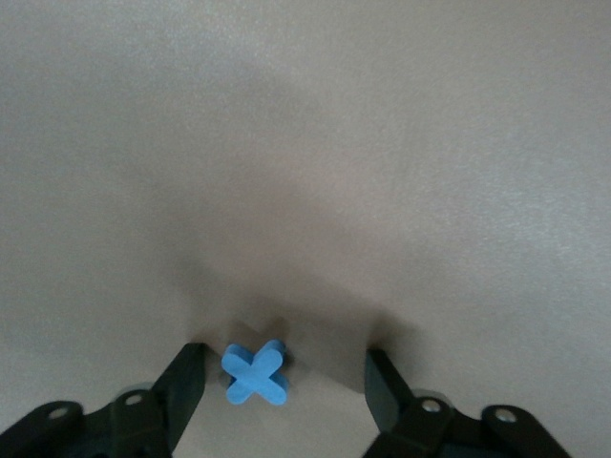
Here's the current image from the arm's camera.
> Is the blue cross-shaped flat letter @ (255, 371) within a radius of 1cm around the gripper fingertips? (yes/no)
No.
